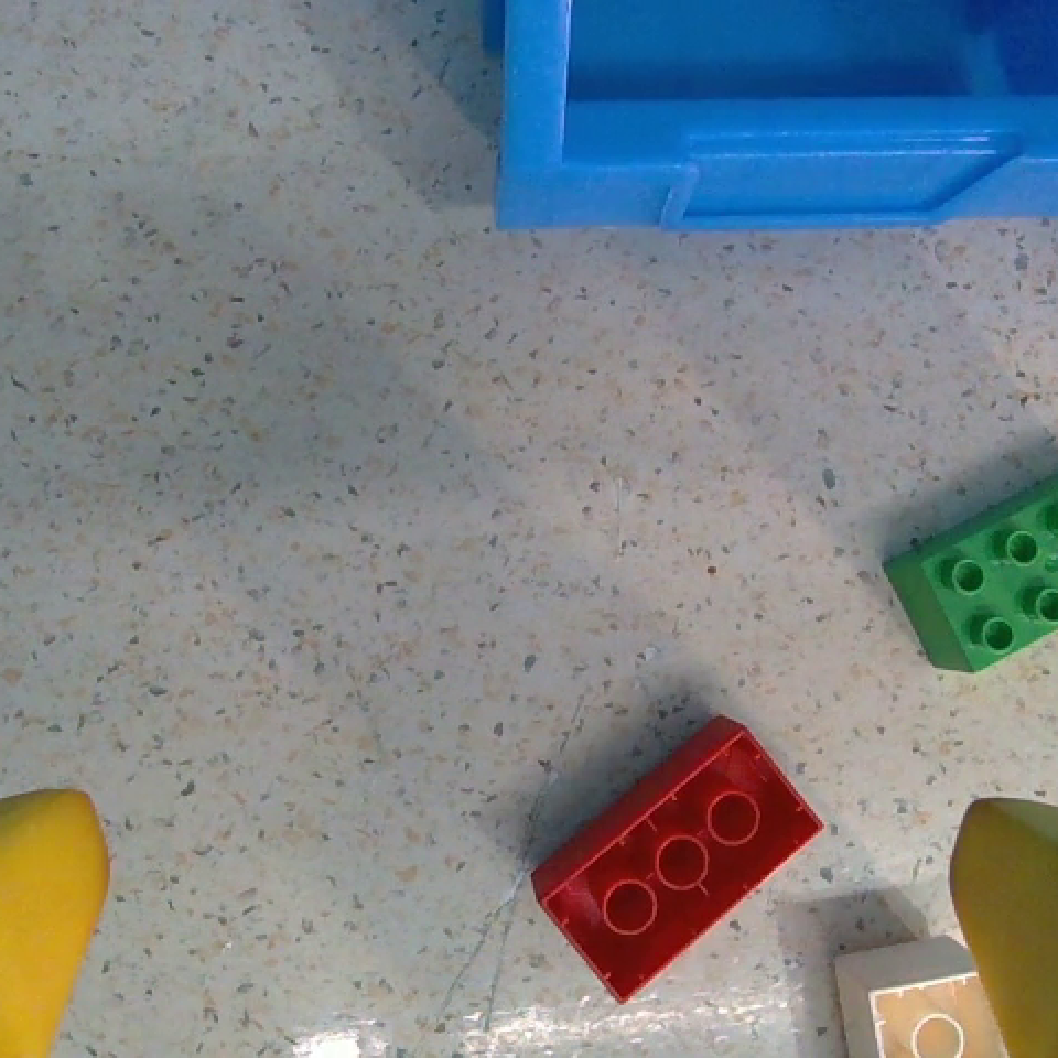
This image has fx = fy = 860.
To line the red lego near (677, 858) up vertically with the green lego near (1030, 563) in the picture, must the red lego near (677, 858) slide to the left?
no
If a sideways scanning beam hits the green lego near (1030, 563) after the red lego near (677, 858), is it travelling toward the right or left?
right
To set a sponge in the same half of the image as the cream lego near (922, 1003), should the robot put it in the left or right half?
right
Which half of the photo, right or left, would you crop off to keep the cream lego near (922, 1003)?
left
